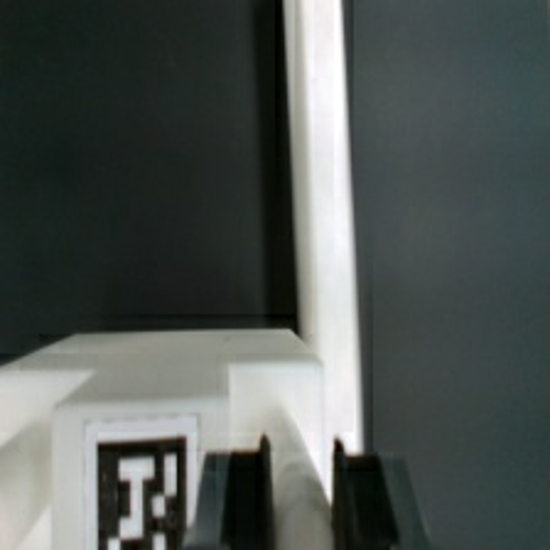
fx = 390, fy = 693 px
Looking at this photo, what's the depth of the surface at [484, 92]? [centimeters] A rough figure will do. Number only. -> 24
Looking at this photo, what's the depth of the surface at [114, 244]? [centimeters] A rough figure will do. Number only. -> 19
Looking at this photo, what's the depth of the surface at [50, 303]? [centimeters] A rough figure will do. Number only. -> 18
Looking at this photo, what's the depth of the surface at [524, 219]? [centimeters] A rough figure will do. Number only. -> 24
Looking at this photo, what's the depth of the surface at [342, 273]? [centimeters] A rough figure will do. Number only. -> 19
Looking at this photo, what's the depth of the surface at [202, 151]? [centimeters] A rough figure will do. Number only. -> 20
